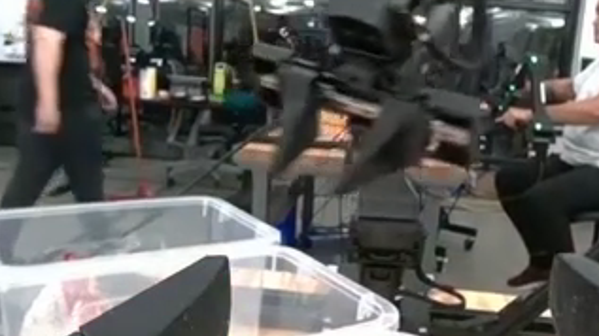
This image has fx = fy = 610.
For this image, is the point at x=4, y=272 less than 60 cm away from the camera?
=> Yes
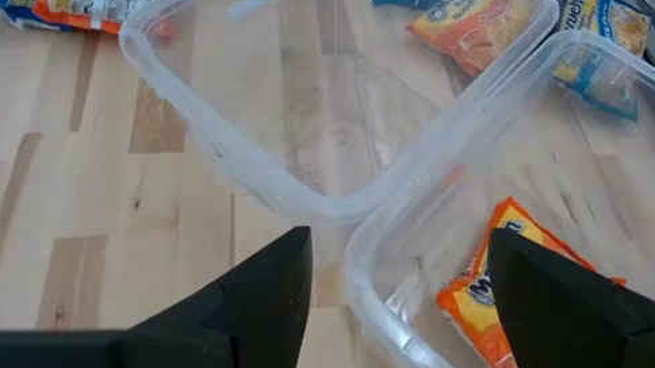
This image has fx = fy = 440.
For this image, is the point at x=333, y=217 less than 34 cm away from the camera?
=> Yes
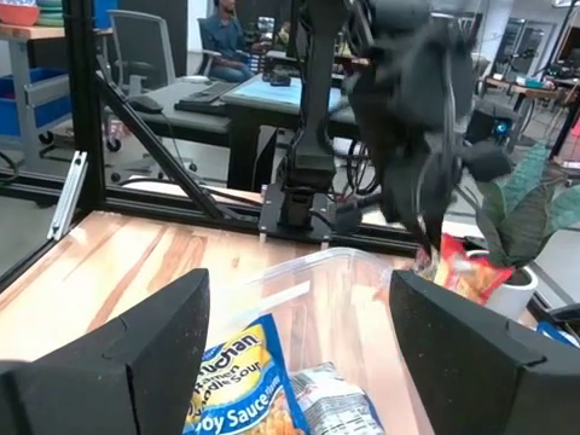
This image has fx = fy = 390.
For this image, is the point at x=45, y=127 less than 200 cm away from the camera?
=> No
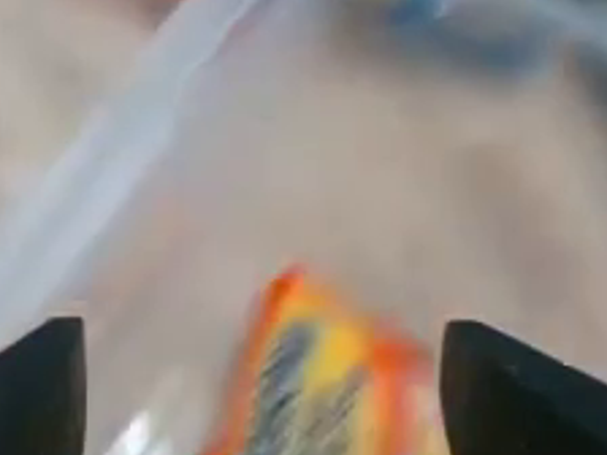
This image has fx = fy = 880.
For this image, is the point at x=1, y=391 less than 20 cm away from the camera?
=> Yes
